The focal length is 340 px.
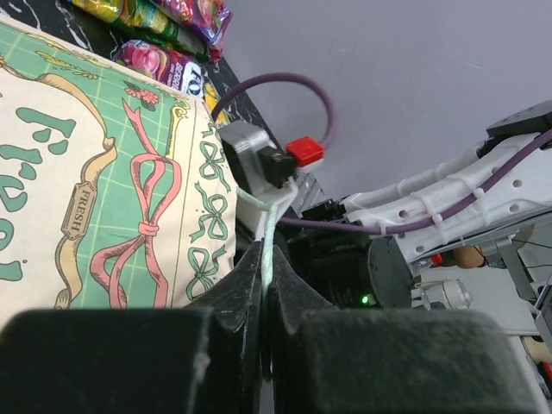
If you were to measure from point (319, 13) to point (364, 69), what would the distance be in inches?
5.47

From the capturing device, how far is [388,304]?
8.61 inches

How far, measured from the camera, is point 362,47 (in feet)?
2.15

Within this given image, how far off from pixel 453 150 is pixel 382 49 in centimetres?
25.6

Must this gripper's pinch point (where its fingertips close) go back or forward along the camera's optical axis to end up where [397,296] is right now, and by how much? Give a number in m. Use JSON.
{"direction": "forward", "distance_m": 0.084}

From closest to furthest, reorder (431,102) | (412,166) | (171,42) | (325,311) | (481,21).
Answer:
(325,311) → (171,42) → (481,21) → (431,102) → (412,166)

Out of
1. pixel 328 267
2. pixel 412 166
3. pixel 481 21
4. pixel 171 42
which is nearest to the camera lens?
pixel 328 267

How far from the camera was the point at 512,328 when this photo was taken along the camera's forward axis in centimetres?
222.2

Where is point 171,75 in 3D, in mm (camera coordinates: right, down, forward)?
(-124, -169, 424)

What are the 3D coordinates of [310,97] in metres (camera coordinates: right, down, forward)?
(0.089, -0.244, 0.733)

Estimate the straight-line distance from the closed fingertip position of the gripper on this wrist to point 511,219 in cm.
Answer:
25.6

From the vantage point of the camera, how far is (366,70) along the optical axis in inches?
26.54

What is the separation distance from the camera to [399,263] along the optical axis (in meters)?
0.26

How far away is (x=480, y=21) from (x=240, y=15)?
0.45 metres

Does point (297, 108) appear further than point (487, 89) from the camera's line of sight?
Yes

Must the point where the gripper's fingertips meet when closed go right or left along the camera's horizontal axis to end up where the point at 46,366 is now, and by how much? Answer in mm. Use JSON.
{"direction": "left", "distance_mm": 18}

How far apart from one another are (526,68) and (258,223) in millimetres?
667

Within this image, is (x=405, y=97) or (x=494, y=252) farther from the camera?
(x=494, y=252)

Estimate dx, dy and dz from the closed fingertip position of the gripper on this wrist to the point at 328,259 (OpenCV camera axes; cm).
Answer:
(4.4, 1.7, 9.3)

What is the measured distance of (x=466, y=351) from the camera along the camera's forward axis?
0.03m

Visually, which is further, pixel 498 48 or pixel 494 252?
pixel 494 252

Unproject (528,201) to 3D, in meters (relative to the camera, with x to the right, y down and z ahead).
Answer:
(0.219, -0.007, 0.283)

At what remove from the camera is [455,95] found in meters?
0.65

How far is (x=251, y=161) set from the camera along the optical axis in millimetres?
207

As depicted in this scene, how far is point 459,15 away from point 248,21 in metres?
0.40

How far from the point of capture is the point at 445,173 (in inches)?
15.13
